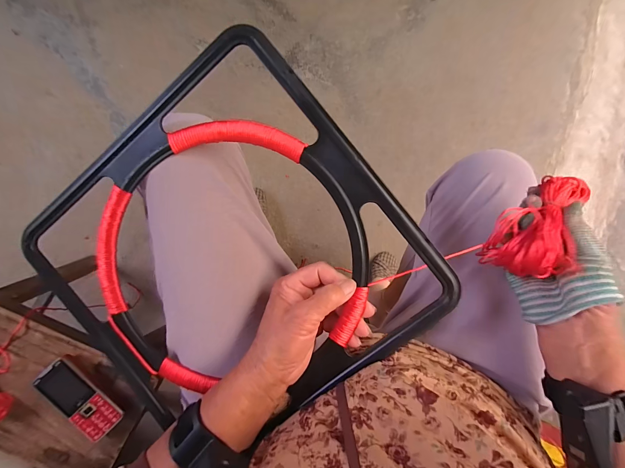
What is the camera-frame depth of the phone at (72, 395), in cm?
42.6
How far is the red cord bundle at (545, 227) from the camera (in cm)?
29.7
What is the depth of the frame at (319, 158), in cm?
28.2
